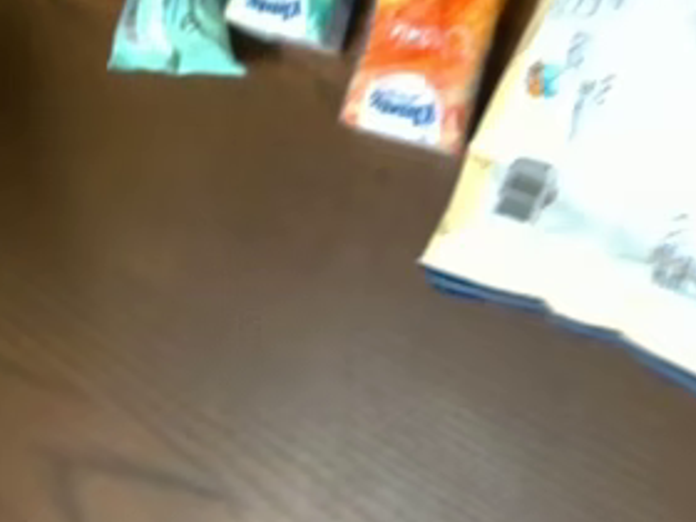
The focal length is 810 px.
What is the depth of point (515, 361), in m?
0.329
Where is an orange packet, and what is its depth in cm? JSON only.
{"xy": [436, 6], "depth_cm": 32.2}
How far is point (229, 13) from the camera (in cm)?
35.8
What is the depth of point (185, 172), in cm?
39.4
